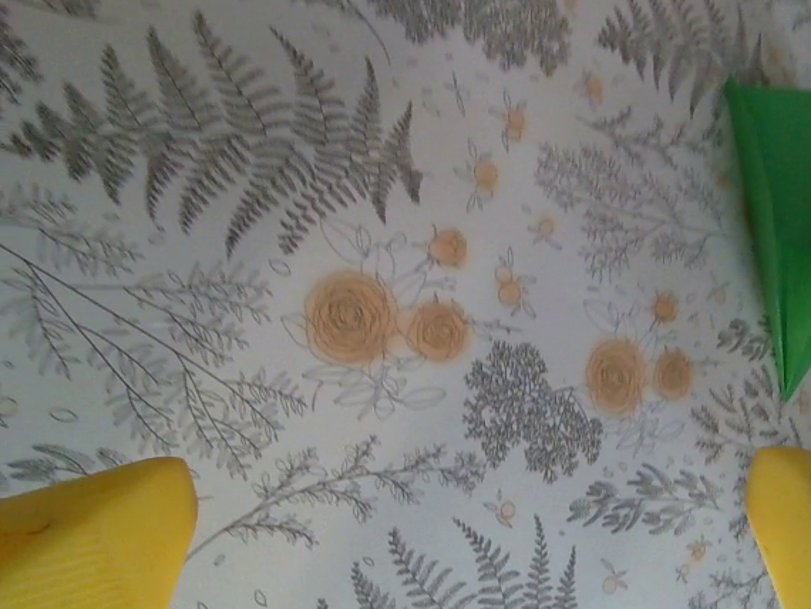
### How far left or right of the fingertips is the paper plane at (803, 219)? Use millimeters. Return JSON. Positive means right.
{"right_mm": 215}

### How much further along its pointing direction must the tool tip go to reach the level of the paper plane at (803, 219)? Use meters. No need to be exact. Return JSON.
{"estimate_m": 0.26}

